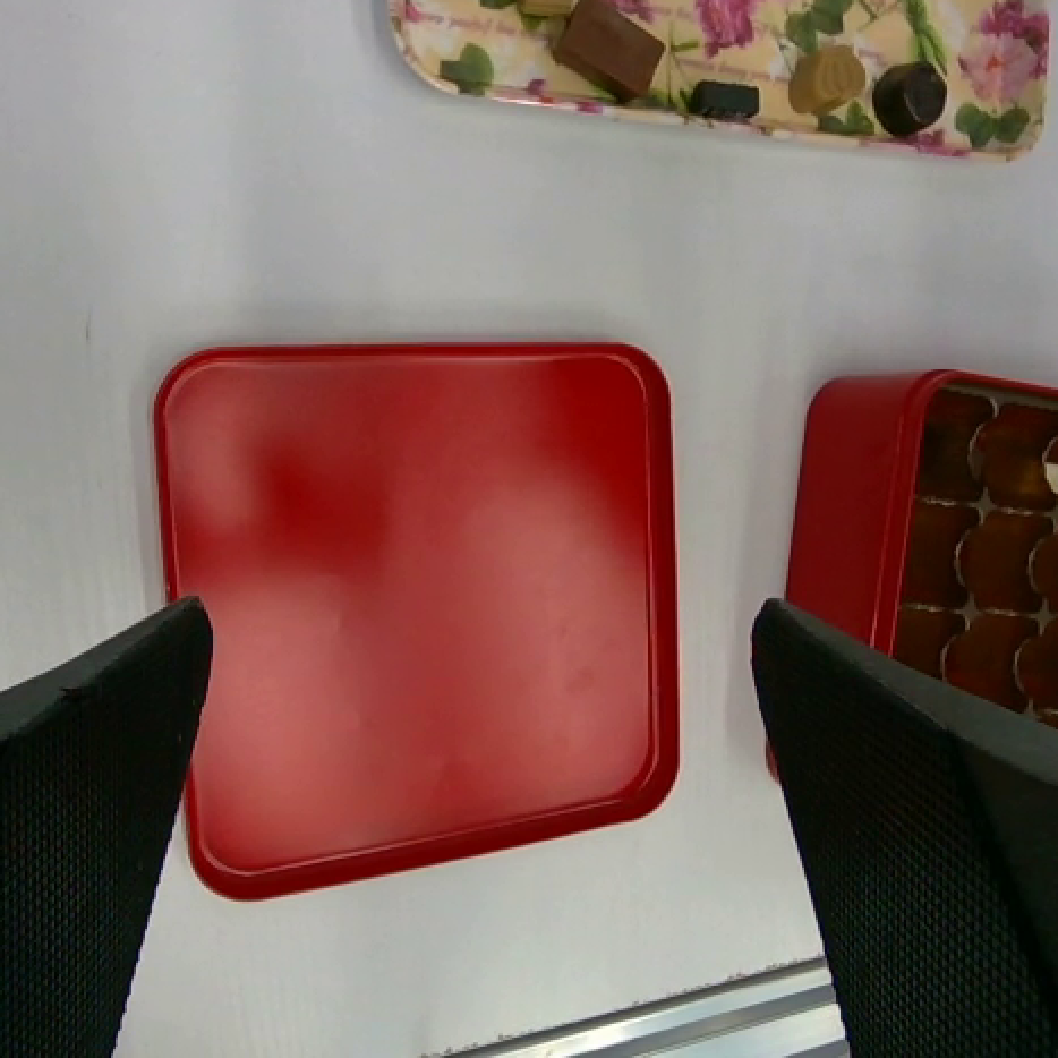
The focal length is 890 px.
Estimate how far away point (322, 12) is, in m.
0.291
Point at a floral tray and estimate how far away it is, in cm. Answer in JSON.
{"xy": [732, 26], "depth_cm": 34.2}
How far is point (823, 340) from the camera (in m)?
0.374
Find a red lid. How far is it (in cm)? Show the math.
Location: (420, 535)
Opposite edges: (408, 346), (435, 862)
Size in pixels = √((435 - 408)² + (862 - 346)²) = 517 px
Real size ≈ 18.8 cm
Distance from the camera = focal length · real size / size in pixels = 890 · 18.8 / 517 = 32.4 cm
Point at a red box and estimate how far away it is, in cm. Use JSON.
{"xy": [1009, 535], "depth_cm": 35.8}
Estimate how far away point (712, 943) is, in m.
0.382
